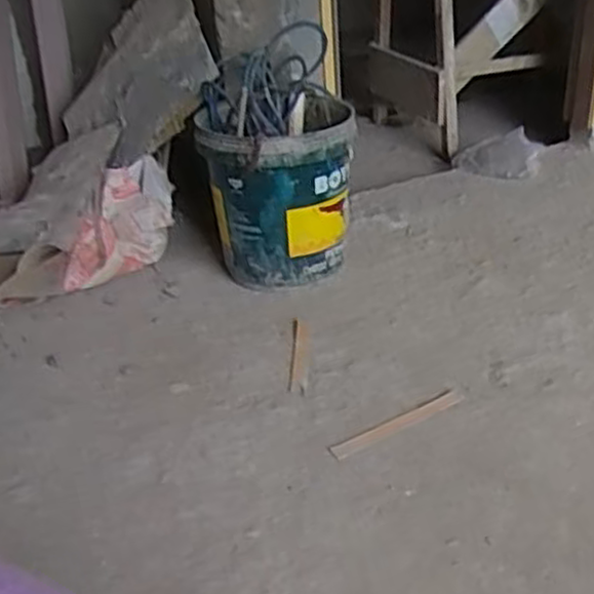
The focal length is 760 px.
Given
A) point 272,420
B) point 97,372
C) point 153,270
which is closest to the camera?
point 272,420

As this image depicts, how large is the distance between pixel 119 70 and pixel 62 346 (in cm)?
65.5

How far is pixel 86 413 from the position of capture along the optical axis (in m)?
1.30

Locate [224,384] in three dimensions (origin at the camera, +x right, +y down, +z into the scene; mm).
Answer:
(-124, 152, 1328)

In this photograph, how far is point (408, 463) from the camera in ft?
3.64

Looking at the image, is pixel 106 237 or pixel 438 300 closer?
pixel 438 300

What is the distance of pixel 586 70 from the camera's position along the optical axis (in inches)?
97.92

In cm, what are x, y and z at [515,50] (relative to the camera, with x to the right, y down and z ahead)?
(72.7, -81.4, 254.7)

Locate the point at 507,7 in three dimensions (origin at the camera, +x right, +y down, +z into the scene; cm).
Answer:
(68.6, -93.6, 250.9)

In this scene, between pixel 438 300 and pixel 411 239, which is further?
pixel 411 239

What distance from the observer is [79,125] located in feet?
6.46

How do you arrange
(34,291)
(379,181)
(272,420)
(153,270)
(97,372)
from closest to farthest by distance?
(272,420)
(97,372)
(34,291)
(153,270)
(379,181)

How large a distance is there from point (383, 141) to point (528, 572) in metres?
2.08

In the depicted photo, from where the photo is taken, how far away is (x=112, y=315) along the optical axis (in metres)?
1.64

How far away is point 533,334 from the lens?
135.9cm

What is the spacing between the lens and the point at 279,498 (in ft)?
3.46

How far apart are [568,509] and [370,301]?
0.66m

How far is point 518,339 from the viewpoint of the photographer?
1341 mm

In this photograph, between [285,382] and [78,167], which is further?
[78,167]

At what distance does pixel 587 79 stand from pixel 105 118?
1536 millimetres

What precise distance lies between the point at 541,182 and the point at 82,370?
139.3 cm

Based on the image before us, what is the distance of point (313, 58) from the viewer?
1.67m

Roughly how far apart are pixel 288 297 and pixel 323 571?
739mm
